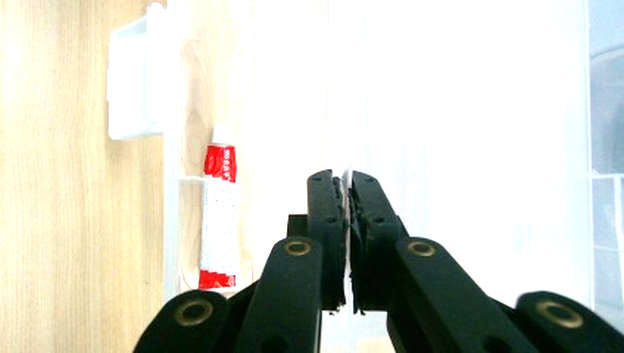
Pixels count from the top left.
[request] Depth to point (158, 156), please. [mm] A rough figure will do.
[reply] Approximately 251 millimetres.
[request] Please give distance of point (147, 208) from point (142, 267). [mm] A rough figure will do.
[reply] Approximately 45 millimetres.
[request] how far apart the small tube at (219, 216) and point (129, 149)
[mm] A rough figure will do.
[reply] Approximately 86 millimetres.
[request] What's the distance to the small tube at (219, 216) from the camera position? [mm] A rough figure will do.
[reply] Approximately 250 millimetres.
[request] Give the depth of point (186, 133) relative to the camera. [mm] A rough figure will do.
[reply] Approximately 259 millimetres.
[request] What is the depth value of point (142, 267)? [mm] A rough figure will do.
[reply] Approximately 243 millimetres.
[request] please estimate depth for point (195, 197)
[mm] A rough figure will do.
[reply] Approximately 258 millimetres.
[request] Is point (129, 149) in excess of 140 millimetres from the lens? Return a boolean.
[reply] True
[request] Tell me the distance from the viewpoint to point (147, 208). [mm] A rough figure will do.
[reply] Approximately 247 millimetres.
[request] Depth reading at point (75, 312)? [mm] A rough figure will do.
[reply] Approximately 226 millimetres.
